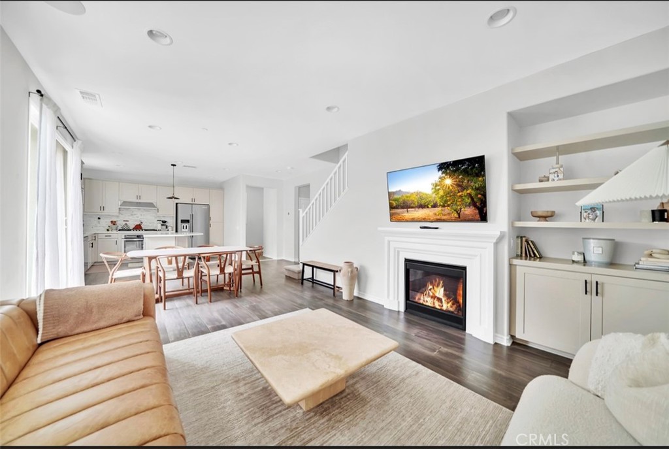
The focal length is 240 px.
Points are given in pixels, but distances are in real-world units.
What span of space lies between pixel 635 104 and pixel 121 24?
14.0ft

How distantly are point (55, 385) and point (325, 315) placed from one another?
171cm

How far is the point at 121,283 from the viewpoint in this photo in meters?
2.03

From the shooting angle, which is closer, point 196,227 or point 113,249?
point 113,249

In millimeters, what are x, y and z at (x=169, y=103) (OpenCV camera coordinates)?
(-1978, -1449, 2936)

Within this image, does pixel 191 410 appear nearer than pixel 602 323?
Yes

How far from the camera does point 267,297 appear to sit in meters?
4.07

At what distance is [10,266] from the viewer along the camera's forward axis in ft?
6.36

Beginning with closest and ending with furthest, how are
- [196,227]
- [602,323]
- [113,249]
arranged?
1. [602,323]
2. [113,249]
3. [196,227]

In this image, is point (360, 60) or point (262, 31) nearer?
point (262, 31)

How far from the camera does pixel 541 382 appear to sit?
1.30 metres

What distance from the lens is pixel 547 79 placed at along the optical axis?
2273mm

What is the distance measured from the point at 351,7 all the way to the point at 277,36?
59cm

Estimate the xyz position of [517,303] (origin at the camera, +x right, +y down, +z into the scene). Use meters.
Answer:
(1.87, 0.81, 2.51)

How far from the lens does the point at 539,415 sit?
1.08 meters

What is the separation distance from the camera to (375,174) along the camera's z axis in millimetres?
3824

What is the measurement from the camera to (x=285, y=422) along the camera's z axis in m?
1.54

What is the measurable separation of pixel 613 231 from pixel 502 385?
6.01 feet

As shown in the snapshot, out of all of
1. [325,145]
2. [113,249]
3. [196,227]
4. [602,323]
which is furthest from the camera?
[196,227]

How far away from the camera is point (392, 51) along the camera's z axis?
2037mm

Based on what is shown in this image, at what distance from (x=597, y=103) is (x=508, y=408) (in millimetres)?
2737

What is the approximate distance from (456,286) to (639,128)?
6.78 feet

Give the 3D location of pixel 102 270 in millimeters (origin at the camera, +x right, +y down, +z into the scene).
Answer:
(-5762, 1154, 6090)
